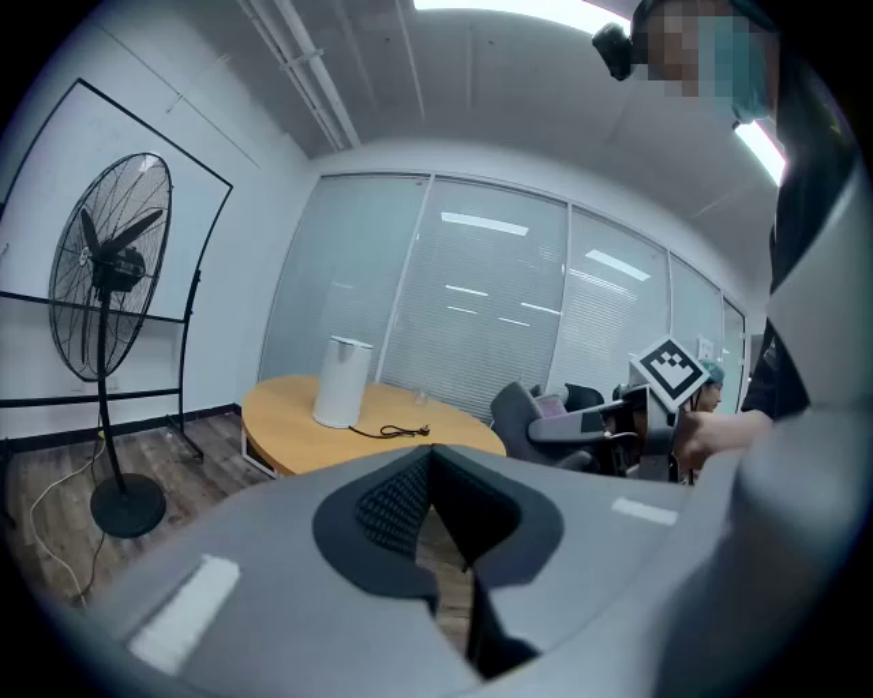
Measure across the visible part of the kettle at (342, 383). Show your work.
Real span ≈ 14.2 cm
Opposite edges: (318, 378), (365, 388)
Span in the image = √((365 − 318)² + (388 − 378)²) = 48 px
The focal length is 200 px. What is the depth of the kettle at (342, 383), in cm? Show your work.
Depth = focal length × real span / span in the image = 200 × 14.2 / 48 = 59.2 cm
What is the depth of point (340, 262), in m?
1.42
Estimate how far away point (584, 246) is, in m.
1.27
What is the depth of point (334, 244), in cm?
143.7
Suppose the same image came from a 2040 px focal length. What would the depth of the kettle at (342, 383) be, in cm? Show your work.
Depth = focal length × real span / span in the image = 2040 × 14.2 / 48 = 603.5 cm
